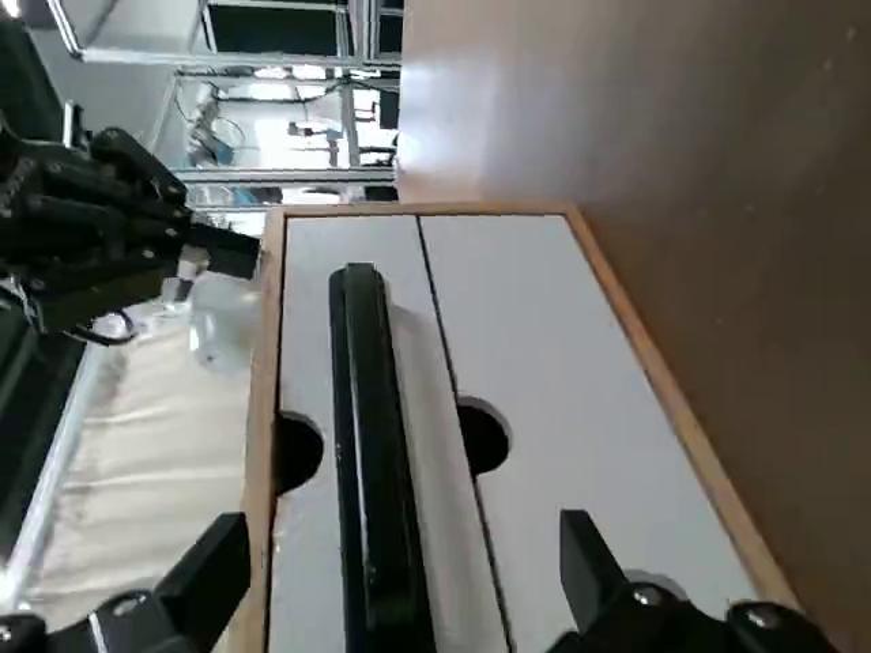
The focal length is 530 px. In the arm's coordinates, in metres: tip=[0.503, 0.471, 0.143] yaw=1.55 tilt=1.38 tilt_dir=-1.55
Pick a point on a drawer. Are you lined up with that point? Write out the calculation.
Drawer: at (436, 450)
Where the gripper would land if lowered straight down: (835, 468)
Error right in the image ≈ -0.071 m
Error up in the image ≈ -0.009 m (as if seen from straight overhead; perspective puts the point's pixel above the landing spot)
Image right, in the arm's axes = (cos(yaw), sin(yaw)) = (cos(1.55), sin(1.55)) = (0.021, 1.000)
Image up, in the arm's axes = (-sin(yaw), cos(yaw)) = (-1.000, 0.021)
Move = error right · image right + error up · image up = -0.071 · (0.021, 1.000) + (-0.009) · (-1.000, 0.021) = (0.008, -0.071) m
New position = tip + move = (0.503, 0.471) + (0.008, -0.071) = (0.511, 0.400) m
Distance to move = √(0.008² + (-0.071)²) = 0.071 m
Lined up (within 0.02 m)? 0.071 ≥ 0.02, so no
